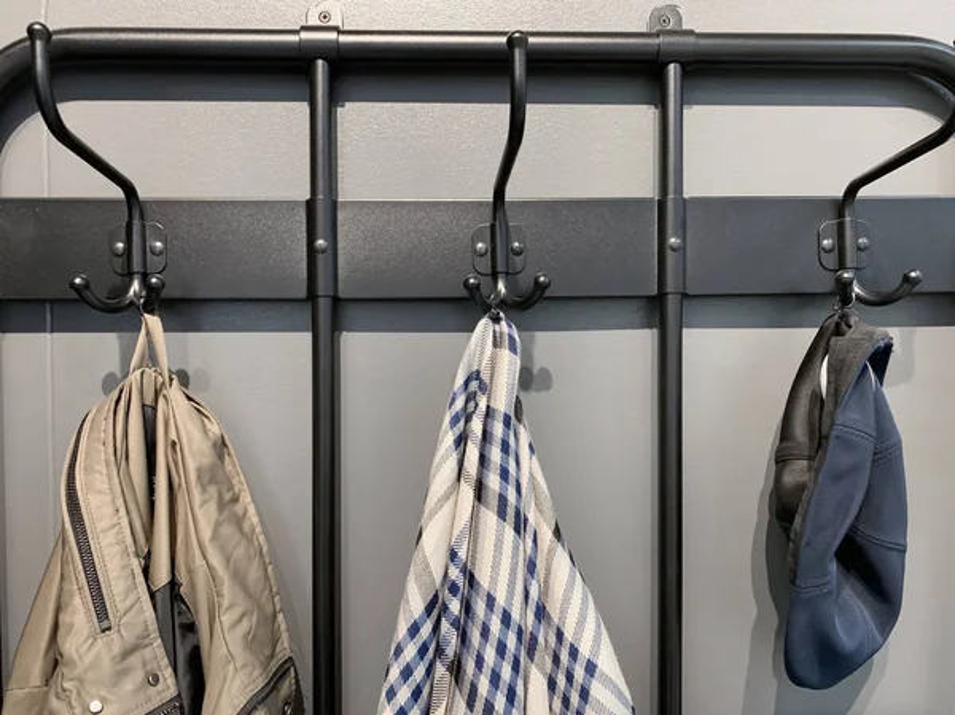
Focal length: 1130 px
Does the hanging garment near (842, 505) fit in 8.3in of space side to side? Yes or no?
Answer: Yes.
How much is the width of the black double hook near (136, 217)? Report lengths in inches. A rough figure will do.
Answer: About 3in, judging by the image.
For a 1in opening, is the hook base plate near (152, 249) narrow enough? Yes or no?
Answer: No.
